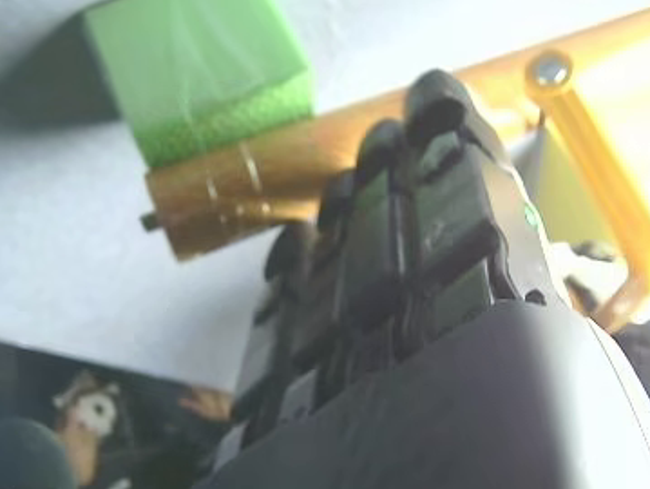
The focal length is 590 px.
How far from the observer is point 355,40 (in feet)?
0.895

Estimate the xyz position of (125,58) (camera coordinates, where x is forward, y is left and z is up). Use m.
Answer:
(0.191, 0.062, 0.058)

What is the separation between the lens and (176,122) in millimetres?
181

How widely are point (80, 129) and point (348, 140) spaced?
0.389ft

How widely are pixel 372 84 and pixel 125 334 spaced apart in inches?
9.29

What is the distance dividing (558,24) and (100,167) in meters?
0.241

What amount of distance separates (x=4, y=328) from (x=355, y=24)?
25.2cm

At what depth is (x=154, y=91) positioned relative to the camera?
185mm

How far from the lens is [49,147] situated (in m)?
0.243

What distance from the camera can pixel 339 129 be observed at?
0.193 meters

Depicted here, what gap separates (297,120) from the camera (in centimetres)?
19.8

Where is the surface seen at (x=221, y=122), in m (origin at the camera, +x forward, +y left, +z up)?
(0.186, 0.032, 0.037)

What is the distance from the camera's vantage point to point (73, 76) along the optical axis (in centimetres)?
22.2

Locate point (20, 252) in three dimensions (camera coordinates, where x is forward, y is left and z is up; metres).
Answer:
(0.286, 0.149, -0.004)

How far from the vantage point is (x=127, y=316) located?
0.384 meters

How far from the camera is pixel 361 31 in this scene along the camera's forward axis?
0.271 m
